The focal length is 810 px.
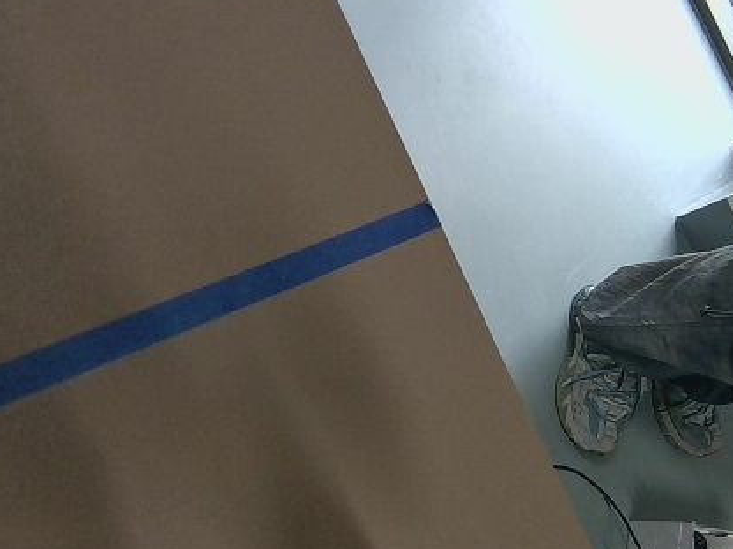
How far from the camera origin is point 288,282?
0.815 feet

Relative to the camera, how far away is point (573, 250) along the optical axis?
140.9 centimetres

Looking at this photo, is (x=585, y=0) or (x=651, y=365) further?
(x=585, y=0)

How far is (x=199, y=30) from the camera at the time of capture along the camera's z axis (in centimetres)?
25.7

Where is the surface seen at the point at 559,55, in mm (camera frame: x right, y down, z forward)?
(357, -405, 1504)

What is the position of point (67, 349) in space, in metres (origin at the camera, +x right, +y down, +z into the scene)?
(-0.078, 0.020, 0.218)

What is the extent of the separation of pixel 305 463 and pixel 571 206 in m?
1.27

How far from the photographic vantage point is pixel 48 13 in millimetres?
238

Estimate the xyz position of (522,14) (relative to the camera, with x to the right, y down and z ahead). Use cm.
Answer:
(28.4, -47.2, 149.0)

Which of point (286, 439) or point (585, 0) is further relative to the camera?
point (585, 0)

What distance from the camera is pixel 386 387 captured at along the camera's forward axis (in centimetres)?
25.3

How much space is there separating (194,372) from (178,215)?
4.6 cm

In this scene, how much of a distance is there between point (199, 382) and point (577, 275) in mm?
1242

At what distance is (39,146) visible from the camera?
0.749ft

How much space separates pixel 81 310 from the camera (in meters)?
0.22

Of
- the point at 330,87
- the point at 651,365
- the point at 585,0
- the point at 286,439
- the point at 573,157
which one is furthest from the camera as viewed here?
the point at 585,0

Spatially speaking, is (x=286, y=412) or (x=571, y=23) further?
(x=571, y=23)

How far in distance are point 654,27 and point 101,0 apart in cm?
159.5

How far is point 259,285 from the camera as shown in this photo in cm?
24.4

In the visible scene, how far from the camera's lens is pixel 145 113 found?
243mm

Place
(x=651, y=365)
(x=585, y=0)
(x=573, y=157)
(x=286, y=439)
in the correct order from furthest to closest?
(x=585, y=0), (x=573, y=157), (x=651, y=365), (x=286, y=439)

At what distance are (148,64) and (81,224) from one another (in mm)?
54

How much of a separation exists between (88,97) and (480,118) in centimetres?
120.5
